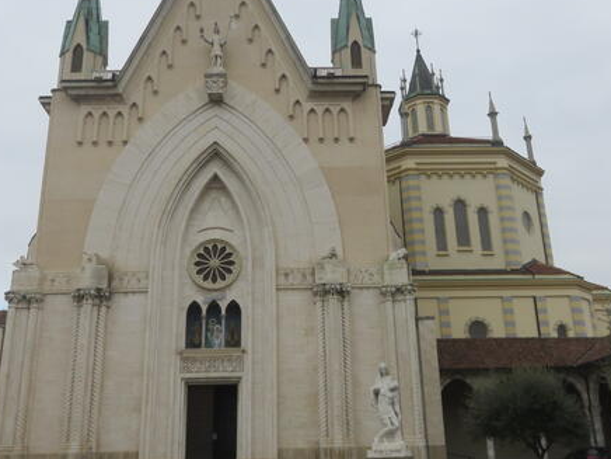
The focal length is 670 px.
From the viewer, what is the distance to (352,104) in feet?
90.4

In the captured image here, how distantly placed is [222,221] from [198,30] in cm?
860

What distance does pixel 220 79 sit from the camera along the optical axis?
27.0m

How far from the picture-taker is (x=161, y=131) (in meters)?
27.1

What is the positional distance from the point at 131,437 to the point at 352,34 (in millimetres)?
18643

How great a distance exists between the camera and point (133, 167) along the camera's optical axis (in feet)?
87.2

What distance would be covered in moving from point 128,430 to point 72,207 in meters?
8.79

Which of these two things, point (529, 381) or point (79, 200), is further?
point (79, 200)

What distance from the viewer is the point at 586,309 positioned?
1443 inches

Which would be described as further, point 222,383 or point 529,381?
point 222,383

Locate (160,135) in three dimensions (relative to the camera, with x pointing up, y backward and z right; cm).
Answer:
(385, -2703, -593)

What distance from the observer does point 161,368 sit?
24470 mm

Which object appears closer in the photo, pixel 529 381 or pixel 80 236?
pixel 529 381

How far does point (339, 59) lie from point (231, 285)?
1094 centimetres

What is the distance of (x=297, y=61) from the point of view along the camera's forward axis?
91.1 feet

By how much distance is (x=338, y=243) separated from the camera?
25.7m

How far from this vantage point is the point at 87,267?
81.4 ft

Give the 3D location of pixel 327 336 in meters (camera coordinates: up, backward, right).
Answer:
(-3.83, -24.21, 0.78)

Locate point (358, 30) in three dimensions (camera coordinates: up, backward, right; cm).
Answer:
(878, -2909, 231)

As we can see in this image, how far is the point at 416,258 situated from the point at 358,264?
13.0 meters

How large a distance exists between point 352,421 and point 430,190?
19.0 meters
